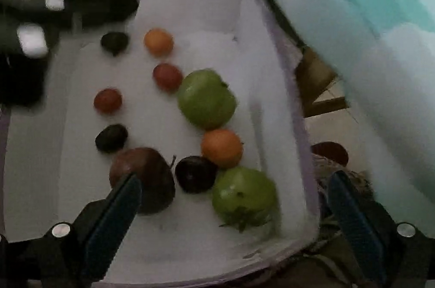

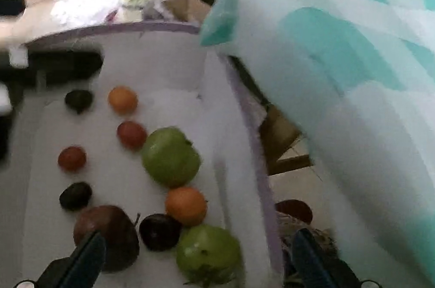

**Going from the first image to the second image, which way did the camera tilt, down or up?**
up

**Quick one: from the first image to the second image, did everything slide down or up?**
down

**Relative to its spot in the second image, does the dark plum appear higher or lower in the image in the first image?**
higher

